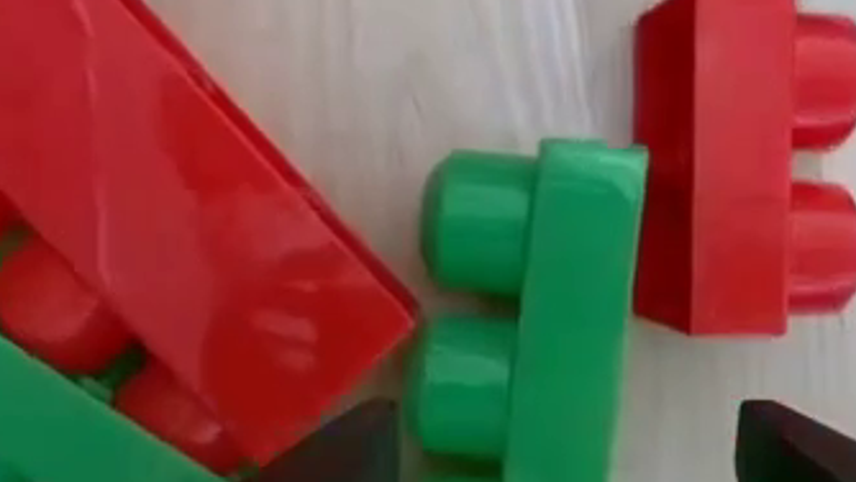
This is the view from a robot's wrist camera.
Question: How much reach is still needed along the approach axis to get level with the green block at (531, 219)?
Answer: 4.5 centimetres

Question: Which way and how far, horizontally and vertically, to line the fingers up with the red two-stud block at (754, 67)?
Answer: right 3.5 centimetres and up 4.1 centimetres

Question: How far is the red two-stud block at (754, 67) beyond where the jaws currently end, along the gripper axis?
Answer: 5.1 centimetres

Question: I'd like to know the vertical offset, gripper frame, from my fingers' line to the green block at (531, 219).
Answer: up 1.6 centimetres

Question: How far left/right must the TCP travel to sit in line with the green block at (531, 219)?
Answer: left 0.3 centimetres

